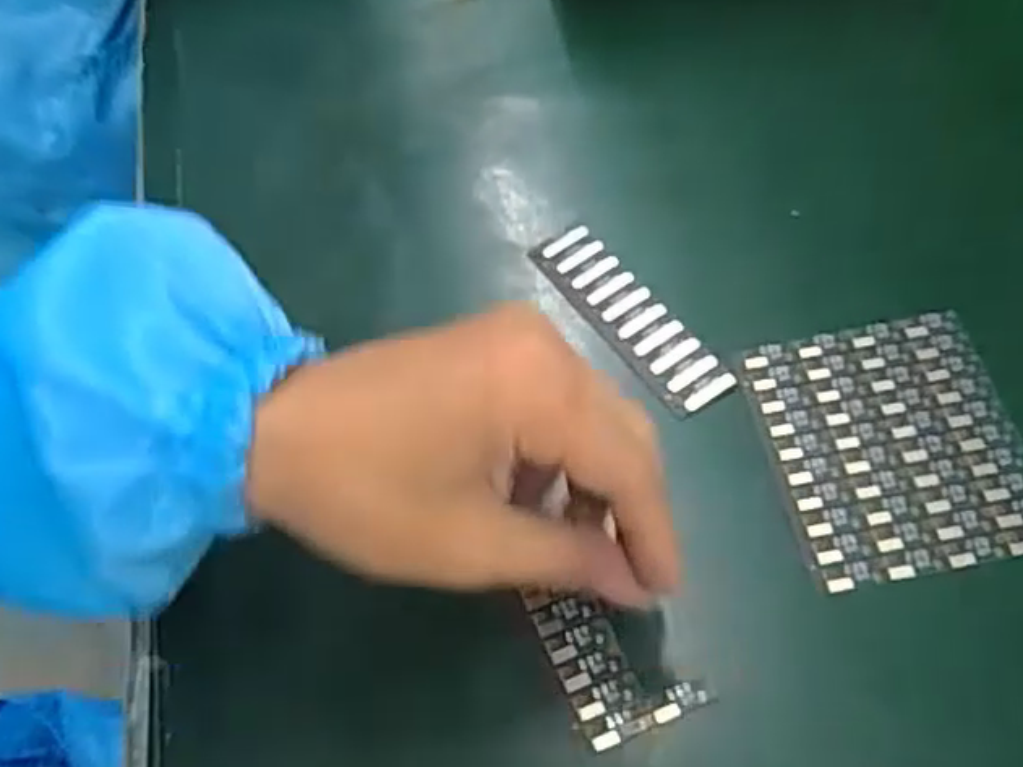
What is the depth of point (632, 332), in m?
0.379
